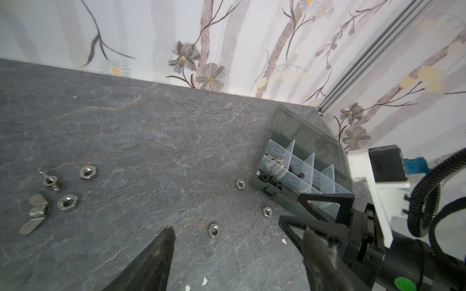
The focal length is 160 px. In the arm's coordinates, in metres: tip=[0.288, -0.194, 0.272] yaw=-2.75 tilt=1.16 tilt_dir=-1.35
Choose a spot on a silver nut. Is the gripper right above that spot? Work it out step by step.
Silver nut: at (67, 203)
Where the gripper would land: (181, 267)
Offset right in the picture ≈ -0.205 m
Offset up in the picture ≈ 0.082 m
Picture right, in the arm's axes = (cos(yaw), sin(yaw)) = (cos(-2.75), sin(-2.75)) = (-0.924, -0.382)
Picture up, in the arm's axes = (-sin(yaw), cos(yaw)) = (0.382, -0.924)
Move = offset right × picture right + offset up × picture up = -0.205 × (-0.924, -0.382) + 0.082 × (0.382, -0.924) = (0.221, 0.003) m
Goal = tip + move = (0.288, -0.194) + (0.221, 0.003) = (0.509, -0.191) m
Distance to move = √(0.221² + 0.003²) = 0.221 m
Lined up (within 0.02 m)? 0.221 ≥ 0.02, so no
